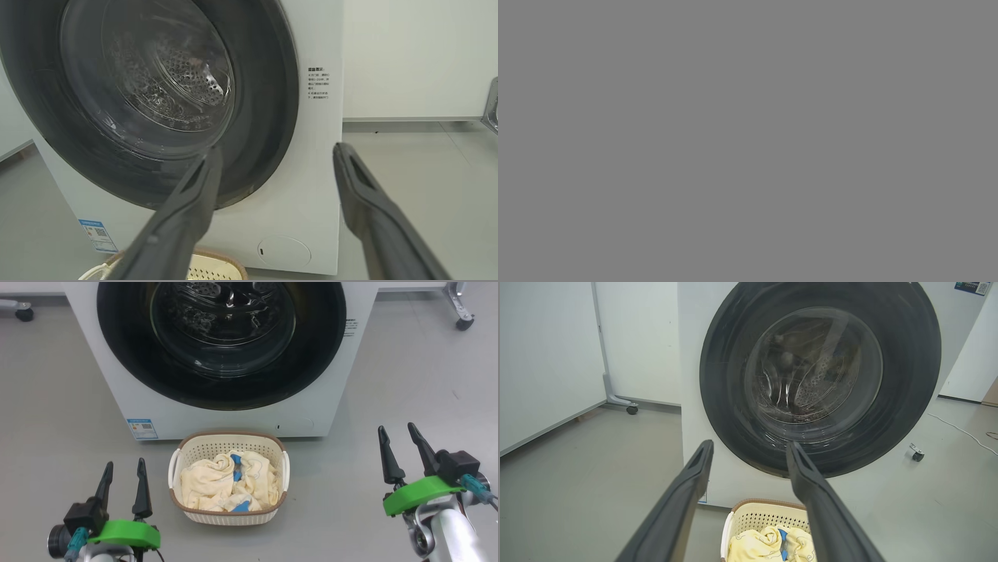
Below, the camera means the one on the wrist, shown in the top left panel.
Depth check: which is nearer the camera, pixel [238, 6] or pixel [41, 170]?
pixel [238, 6]
If I'm looking through this camera, how far away is pixel [480, 191]? Roughly is fine.
733 mm
Distance of pixel [146, 12] from camera < 600 mm?
yes
I'm trying to figure out if pixel [280, 126] or pixel [327, 261] is closer to the camera. Which?
pixel [280, 126]
How much distance separates the camera from pixel [153, 186]? Roughly is fine.
513 mm
Pixel [153, 186] to pixel [280, 126], how far? Roughly is fine.
262 mm
